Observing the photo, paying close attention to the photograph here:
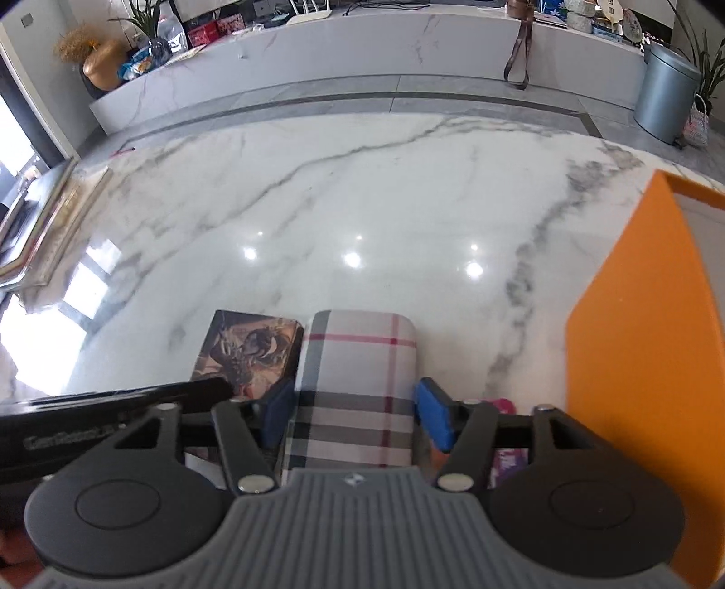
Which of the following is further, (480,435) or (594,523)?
(480,435)

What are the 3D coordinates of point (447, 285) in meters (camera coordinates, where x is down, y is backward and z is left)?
(-0.013, -0.201, -0.055)

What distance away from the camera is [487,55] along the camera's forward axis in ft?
3.33

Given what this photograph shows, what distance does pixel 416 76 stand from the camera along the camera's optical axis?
46.00 inches

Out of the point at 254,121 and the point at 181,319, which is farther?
the point at 254,121

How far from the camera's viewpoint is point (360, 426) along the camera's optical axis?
14.7 centimetres

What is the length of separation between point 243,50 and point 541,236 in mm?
1597

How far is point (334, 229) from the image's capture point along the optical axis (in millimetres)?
238

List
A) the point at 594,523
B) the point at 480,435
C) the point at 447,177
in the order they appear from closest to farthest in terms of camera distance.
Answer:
1. the point at 594,523
2. the point at 480,435
3. the point at 447,177

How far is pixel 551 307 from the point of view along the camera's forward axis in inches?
7.16

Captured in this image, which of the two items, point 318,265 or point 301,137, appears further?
point 301,137

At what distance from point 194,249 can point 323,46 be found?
1.36 metres

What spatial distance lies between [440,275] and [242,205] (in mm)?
177

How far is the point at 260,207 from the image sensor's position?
265mm

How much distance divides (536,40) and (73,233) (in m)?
1.54

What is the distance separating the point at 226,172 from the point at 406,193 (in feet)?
0.61

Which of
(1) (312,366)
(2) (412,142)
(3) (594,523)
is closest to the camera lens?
(3) (594,523)

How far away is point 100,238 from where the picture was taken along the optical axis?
30.1 centimetres

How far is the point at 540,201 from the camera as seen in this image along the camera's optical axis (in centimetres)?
22.4

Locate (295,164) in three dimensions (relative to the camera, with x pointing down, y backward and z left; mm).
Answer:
(-130, -288, 57)

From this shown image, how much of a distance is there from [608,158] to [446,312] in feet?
0.82

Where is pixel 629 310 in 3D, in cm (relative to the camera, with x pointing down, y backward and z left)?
(0.1, -10.0, -10.5)

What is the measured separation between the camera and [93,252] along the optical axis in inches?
11.46
